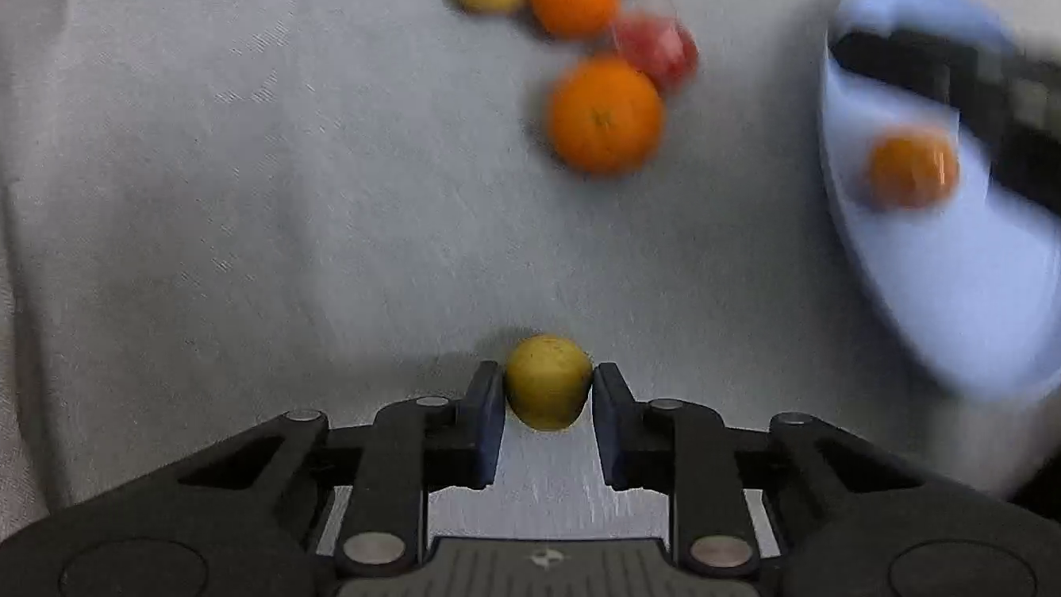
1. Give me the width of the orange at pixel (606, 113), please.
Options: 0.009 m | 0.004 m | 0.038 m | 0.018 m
0.038 m
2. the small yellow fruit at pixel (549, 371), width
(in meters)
0.020 m
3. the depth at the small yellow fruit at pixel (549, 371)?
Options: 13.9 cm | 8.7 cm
13.9 cm
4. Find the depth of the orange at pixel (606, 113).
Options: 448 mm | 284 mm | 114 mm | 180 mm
180 mm
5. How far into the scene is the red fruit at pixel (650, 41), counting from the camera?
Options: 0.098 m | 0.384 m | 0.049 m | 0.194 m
0.194 m
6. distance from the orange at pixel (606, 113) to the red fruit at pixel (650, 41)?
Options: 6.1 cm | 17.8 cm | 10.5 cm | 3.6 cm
3.6 cm
